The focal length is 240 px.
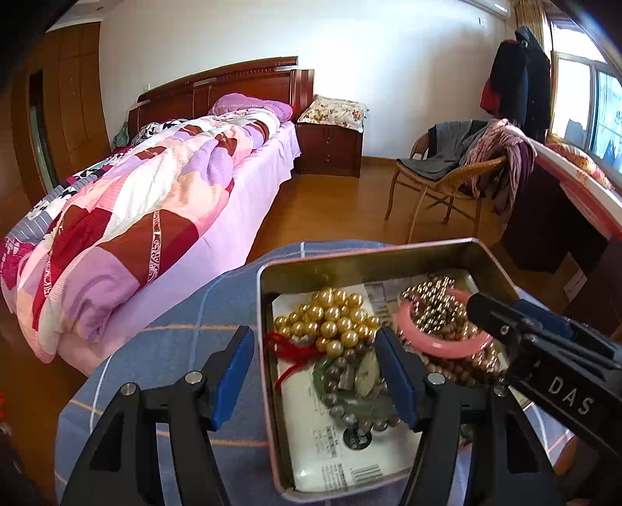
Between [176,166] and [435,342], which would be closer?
[435,342]

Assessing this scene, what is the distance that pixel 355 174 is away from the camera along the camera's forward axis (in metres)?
1.891

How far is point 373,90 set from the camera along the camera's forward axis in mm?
1651

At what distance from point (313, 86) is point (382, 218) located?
1.267 meters

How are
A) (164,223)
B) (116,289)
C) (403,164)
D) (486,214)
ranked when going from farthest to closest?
(486,214), (403,164), (164,223), (116,289)

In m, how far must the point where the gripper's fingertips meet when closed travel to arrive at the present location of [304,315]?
0.035

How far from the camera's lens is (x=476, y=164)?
27.23 inches

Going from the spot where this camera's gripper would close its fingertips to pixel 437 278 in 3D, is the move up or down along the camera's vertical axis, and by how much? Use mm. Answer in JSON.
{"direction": "up", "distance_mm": 25}

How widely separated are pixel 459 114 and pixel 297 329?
2.570 meters

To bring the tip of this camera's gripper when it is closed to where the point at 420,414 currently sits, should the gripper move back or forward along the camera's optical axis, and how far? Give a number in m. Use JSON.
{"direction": "back", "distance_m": 0.072}

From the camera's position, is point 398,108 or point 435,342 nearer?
point 435,342

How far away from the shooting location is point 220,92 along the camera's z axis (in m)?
1.578

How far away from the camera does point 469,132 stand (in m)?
0.920

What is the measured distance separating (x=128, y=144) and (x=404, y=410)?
3.087m

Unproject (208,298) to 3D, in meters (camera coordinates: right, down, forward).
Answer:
(-0.094, 0.027, 0.198)

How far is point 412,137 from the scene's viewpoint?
6.277ft

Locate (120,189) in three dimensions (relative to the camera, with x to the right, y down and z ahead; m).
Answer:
(-0.559, -0.227, 0.494)

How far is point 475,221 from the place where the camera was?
100.1cm

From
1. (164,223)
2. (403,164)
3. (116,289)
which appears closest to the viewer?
(116,289)

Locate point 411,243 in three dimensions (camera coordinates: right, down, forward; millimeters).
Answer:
(538, -139, 1238)

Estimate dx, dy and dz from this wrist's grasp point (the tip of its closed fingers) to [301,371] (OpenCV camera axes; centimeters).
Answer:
(-0.8, 3.4, 2.0)

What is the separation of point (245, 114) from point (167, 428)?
1.730 meters

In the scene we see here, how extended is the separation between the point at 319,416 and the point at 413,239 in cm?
129.1

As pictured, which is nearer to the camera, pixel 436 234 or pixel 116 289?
pixel 116 289

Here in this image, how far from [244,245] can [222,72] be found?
6.102 ft

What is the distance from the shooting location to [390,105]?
68.22 inches

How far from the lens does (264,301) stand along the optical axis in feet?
0.533
